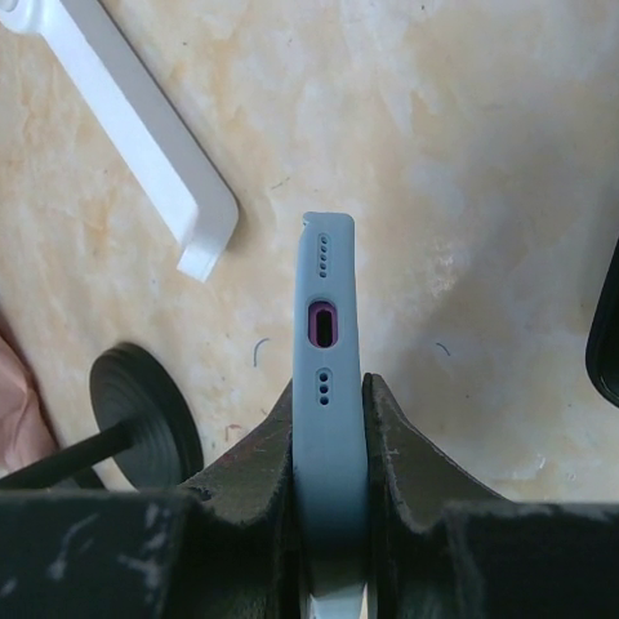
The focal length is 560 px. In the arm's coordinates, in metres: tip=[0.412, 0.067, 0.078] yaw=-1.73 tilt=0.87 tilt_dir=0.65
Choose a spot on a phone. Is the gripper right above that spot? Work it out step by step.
Phone: at (329, 323)
Going straight down, the gripper lands at: (460, 331)
Gap right in the image ≈ 0.018 m (measured in the arm's xy plane; from this camera angle, the point appears left of the landing spot)
Gap up in the image ≈ 0.030 m
Image right, in the arm's axes = (cos(yaw), sin(yaw)) = (cos(-1.73), sin(-1.73)) = (-0.159, -0.987)
Image up, in the arm's axes = (-sin(yaw), cos(yaw)) = (0.987, -0.159)
Move = gap right × image right + gap up × image up = 0.018 × (-0.159, -0.987) + 0.030 × (0.987, -0.159) = (0.027, -0.023) m
New position = tip + move = (0.412, 0.067) + (0.027, -0.023) = (0.439, 0.044) m
Distance to move = √(0.027² + (-0.023)²) = 0.035 m
Lined up (within 0.02 m)? 0.035 ≥ 0.02, so no
